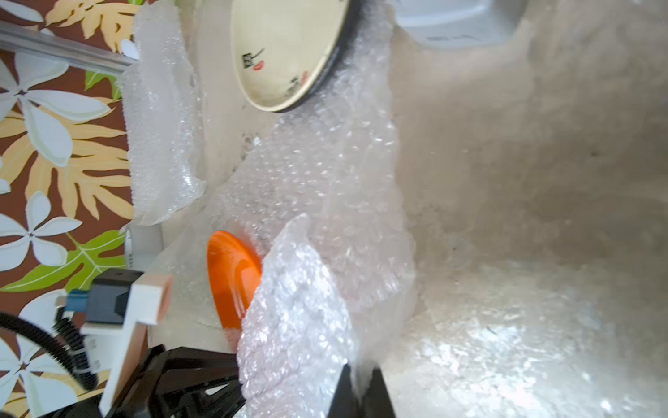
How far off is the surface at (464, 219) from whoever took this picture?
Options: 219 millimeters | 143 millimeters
143 millimeters
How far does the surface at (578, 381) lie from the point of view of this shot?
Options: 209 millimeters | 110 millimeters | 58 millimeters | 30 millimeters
110 millimeters
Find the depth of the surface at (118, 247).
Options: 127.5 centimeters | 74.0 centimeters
74.0 centimeters
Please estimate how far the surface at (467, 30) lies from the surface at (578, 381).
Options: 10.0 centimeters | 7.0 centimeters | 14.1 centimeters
14.1 centimeters
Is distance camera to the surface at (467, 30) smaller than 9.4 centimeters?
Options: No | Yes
No
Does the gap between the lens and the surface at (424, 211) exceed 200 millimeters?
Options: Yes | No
No
